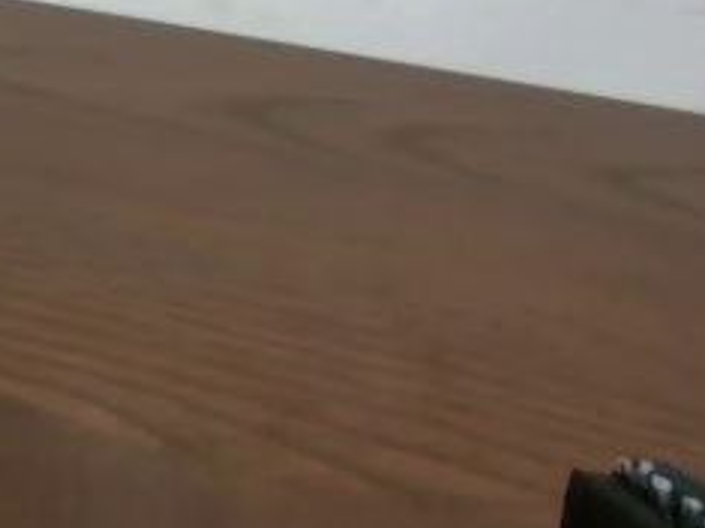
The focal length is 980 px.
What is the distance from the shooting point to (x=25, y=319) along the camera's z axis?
0.352m

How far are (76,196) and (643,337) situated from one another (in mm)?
245

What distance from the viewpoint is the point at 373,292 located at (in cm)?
41.8

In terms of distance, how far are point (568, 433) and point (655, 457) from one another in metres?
0.030

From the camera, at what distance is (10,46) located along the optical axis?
20.87 inches

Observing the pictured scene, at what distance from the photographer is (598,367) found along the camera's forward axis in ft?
1.356

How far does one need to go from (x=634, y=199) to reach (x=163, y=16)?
29.0 centimetres

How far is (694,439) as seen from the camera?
0.392 metres

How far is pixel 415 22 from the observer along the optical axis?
23.88 inches

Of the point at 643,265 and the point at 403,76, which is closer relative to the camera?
the point at 643,265

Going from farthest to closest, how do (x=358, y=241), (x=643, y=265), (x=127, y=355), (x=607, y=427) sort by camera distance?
(x=643, y=265)
(x=358, y=241)
(x=607, y=427)
(x=127, y=355)

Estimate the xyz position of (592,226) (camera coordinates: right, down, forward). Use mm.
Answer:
(110, -19, 503)

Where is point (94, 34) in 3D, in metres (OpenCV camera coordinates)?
(-0.154, -0.138, 0.564)

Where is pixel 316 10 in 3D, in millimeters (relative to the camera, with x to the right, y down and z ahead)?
(-22, -156, 600)

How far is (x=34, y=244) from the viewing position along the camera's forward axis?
0.390 meters

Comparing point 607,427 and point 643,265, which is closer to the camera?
point 607,427

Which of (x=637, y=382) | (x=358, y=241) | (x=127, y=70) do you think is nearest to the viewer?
(x=637, y=382)

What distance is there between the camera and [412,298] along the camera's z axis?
0.421 m

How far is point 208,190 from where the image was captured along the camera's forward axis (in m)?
0.452

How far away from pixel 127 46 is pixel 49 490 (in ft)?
1.099

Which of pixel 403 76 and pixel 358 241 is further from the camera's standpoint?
pixel 403 76

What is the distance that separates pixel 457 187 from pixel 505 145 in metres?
0.063

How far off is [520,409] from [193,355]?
0.392 feet
